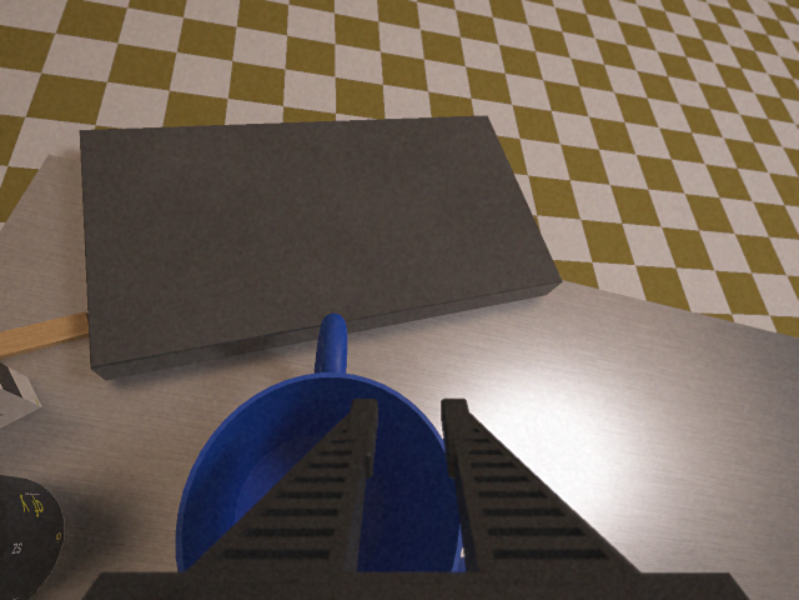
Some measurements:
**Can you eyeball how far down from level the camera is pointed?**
62 degrees

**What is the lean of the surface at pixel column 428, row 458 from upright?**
3 degrees

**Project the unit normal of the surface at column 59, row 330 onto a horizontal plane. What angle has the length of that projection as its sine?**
0 degrees

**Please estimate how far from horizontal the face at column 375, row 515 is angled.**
0 degrees

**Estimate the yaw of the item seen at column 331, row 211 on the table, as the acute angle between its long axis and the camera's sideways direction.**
17 degrees

